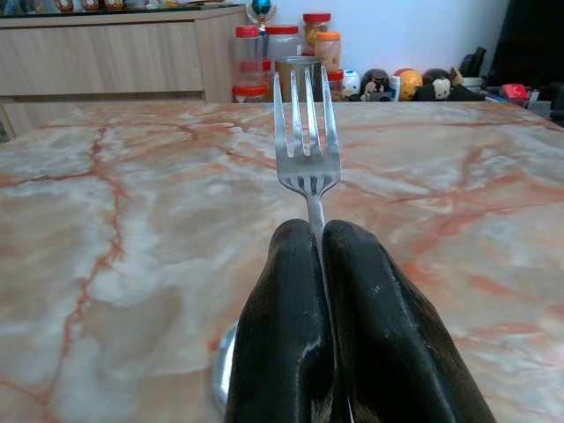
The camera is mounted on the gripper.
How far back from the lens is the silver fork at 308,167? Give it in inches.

~5.2 inches.

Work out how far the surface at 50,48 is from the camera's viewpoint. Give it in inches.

~33.4 inches.

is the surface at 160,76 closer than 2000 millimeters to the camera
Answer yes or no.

Yes.

